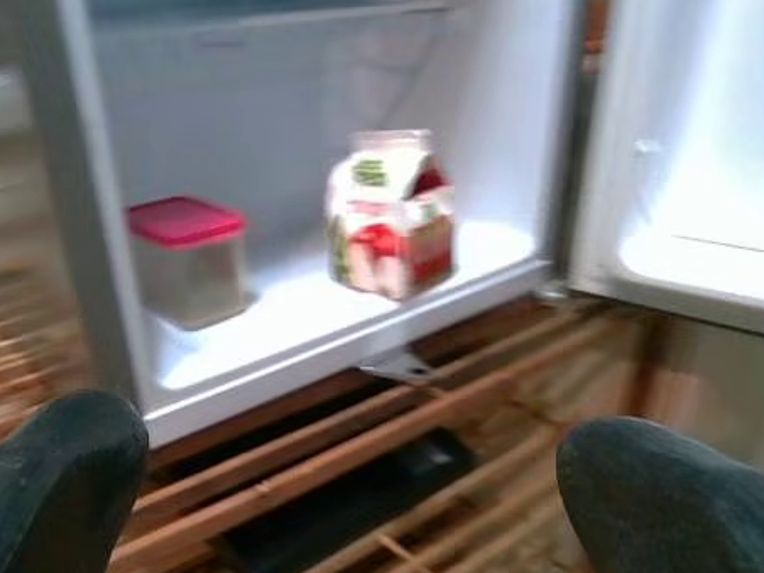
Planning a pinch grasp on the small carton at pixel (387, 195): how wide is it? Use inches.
3.5 inches
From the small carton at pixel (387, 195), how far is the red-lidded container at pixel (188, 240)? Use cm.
13.7 centimetres
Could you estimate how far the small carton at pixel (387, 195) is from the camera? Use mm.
453 millimetres
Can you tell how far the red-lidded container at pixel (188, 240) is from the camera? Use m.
0.423 metres
